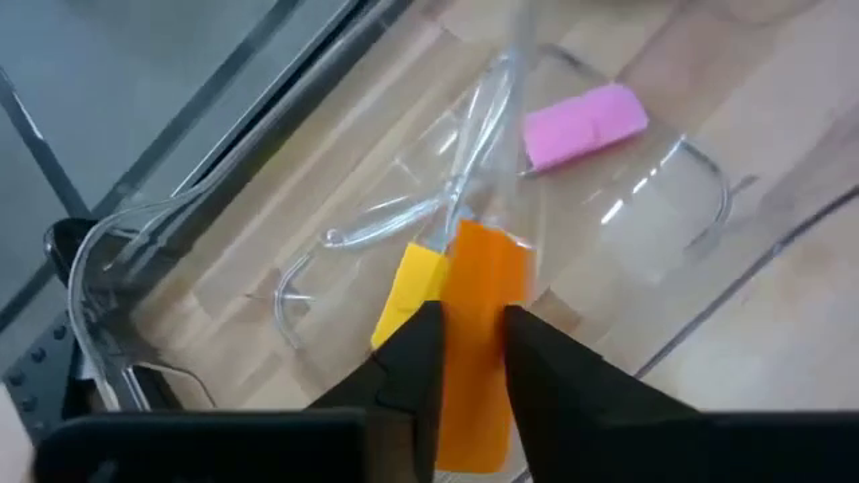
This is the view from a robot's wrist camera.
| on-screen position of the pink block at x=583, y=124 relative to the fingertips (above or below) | Above |
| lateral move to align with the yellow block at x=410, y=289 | Left: 0.024 meters |
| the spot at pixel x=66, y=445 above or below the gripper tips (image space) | Below |
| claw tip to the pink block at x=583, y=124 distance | 0.175 meters |
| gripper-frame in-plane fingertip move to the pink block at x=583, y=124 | Right: 0.073 meters, then up: 0.038 meters |
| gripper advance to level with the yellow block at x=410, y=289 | 0.128 meters |
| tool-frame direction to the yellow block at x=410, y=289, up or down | Down |
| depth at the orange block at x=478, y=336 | 0.097 meters |
